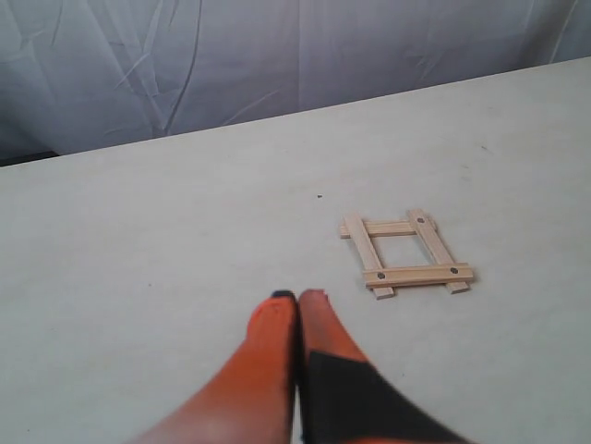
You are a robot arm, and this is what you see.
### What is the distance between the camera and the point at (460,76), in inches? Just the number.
38.1

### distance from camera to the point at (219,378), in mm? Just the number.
76

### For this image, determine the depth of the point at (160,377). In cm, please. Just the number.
38.5

